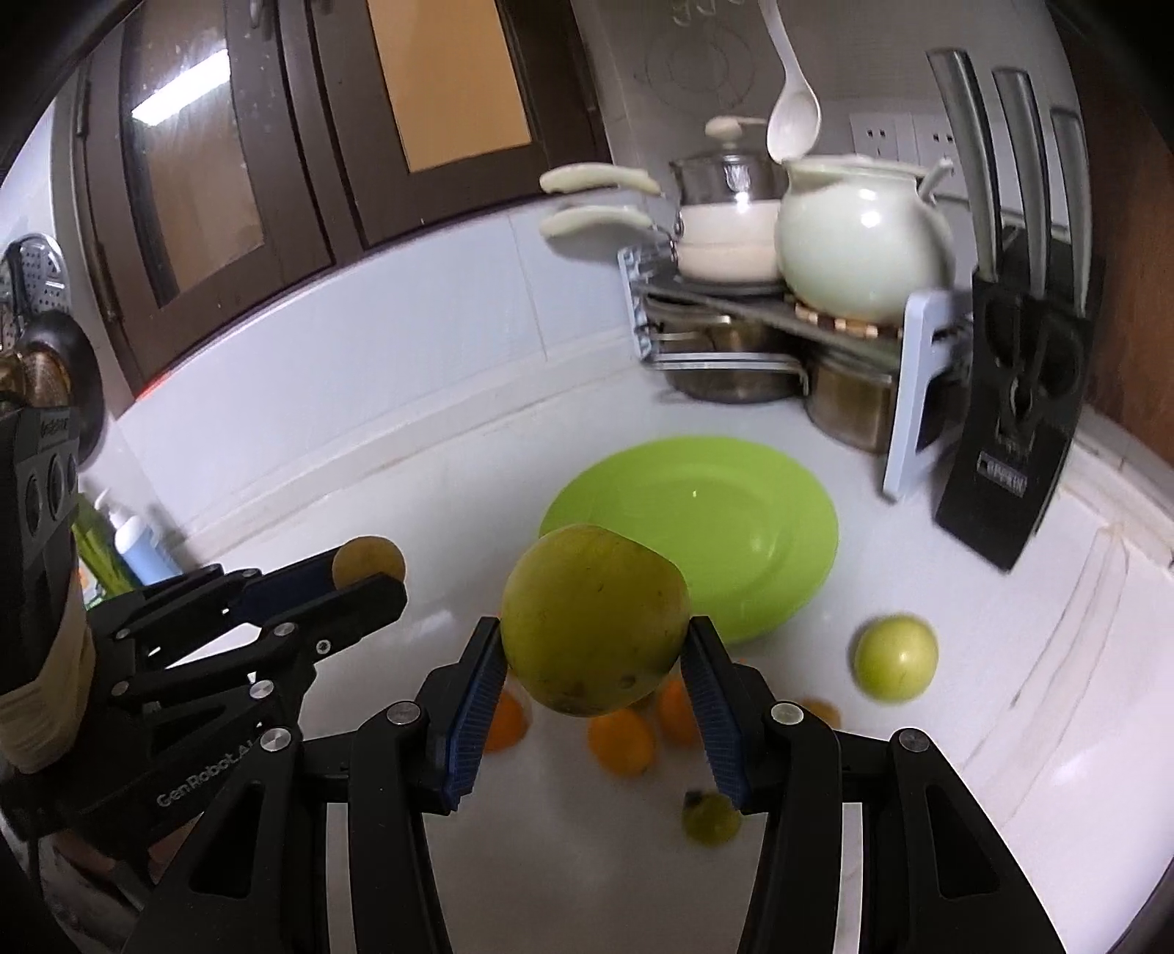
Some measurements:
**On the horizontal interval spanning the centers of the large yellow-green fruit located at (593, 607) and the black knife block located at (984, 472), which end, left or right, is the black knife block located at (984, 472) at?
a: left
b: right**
b

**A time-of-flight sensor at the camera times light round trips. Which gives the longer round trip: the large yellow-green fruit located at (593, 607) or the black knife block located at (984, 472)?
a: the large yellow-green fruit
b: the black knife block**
b

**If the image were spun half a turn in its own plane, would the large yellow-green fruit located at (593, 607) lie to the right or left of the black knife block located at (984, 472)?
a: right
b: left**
a

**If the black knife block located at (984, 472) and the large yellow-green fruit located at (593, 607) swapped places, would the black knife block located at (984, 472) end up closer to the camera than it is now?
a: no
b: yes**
b

